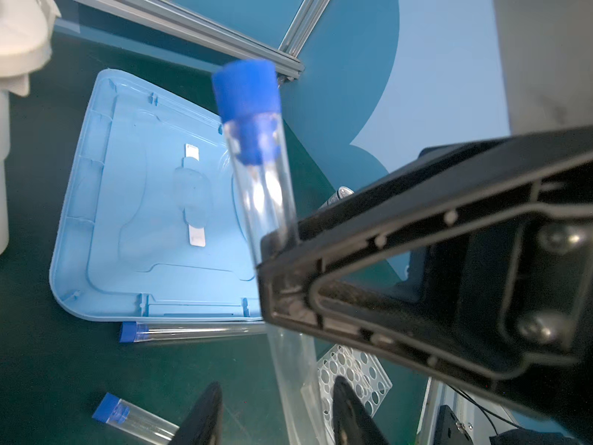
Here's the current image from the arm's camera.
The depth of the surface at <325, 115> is 65.4 cm.
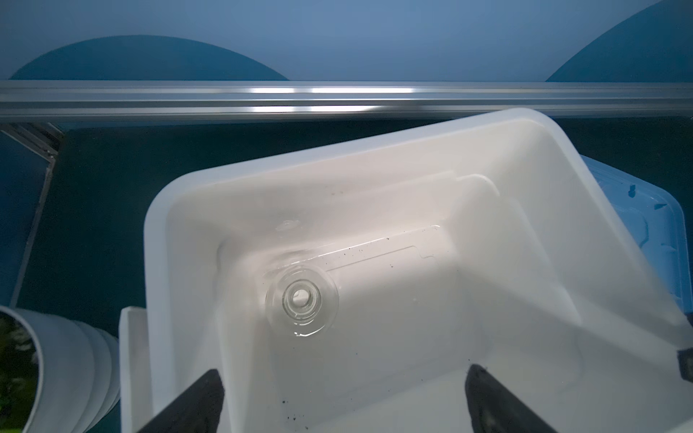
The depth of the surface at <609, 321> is 19.3 cm.
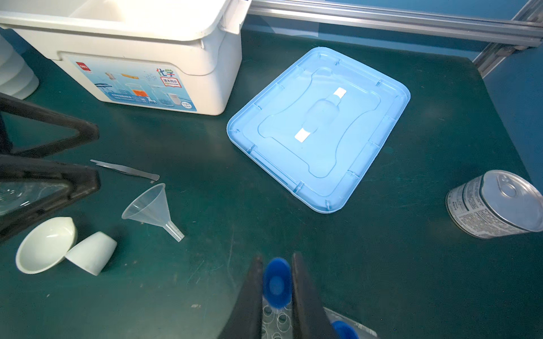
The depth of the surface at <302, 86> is 41.9 cm.
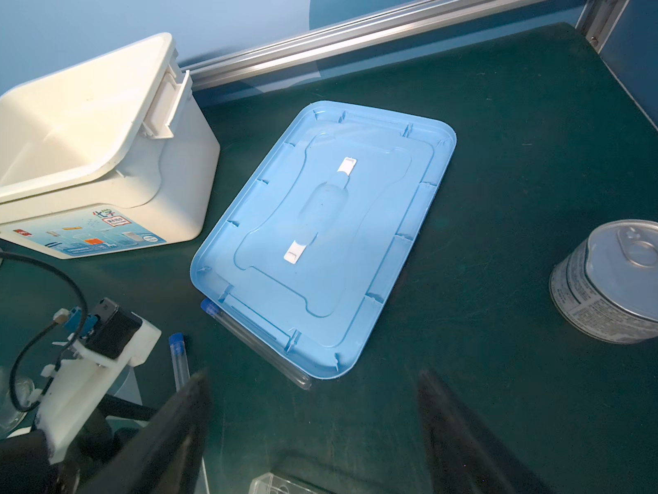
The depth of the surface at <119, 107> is 40.6 cm.
